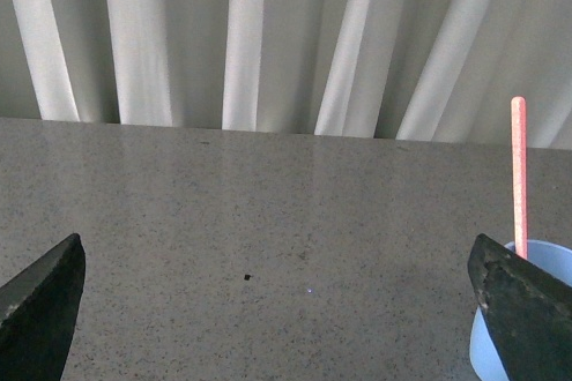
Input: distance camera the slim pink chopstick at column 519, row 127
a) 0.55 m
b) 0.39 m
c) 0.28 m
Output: c
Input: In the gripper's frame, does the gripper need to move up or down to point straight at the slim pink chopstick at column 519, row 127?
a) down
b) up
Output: a
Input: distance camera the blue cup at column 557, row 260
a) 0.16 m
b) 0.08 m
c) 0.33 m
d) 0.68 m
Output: c
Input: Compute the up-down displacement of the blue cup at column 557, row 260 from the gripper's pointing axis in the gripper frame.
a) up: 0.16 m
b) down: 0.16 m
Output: b
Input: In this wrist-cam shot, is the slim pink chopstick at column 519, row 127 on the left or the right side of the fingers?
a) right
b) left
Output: a
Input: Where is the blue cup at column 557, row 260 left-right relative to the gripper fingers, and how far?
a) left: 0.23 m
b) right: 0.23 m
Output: b
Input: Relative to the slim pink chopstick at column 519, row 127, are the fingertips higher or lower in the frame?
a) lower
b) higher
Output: a
